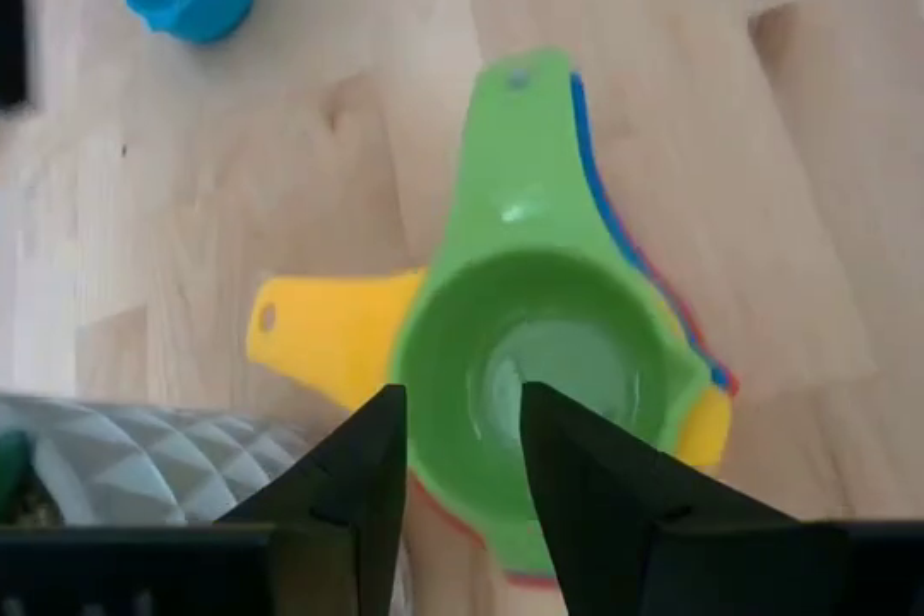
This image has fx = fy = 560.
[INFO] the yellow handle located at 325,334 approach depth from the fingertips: 6cm
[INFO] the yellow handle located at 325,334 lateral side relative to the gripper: left
